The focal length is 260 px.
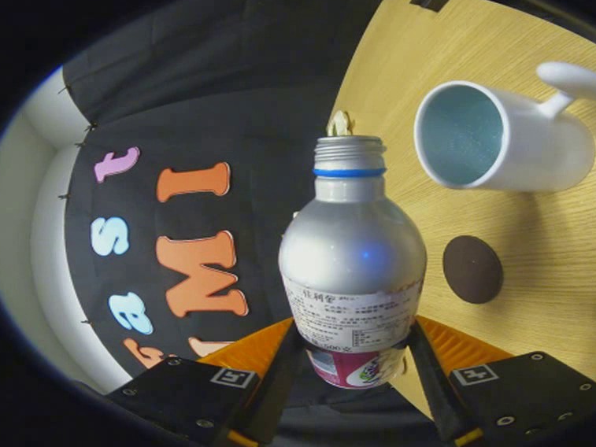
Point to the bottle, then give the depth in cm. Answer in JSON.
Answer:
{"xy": [352, 253], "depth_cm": 8.6}

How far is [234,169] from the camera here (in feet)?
2.480

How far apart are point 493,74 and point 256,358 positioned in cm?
25.7

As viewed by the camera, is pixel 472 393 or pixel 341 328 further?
pixel 341 328

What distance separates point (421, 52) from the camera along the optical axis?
0.653ft

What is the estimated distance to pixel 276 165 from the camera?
0.765 m

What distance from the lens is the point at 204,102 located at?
754 mm

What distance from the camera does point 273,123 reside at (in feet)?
2.516

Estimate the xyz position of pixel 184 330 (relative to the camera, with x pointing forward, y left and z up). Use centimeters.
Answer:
(71.4, 38.4, -38.2)

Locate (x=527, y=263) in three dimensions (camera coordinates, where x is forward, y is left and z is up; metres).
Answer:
(0.123, -0.155, -0.031)

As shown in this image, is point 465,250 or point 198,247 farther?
point 198,247

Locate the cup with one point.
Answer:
[505,137]

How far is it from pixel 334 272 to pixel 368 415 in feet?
2.986

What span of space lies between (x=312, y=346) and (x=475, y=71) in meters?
0.255

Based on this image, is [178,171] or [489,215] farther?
[178,171]

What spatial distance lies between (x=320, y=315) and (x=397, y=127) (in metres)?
0.293

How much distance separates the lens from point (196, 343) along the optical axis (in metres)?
0.720

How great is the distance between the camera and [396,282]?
87 mm

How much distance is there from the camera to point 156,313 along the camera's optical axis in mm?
708
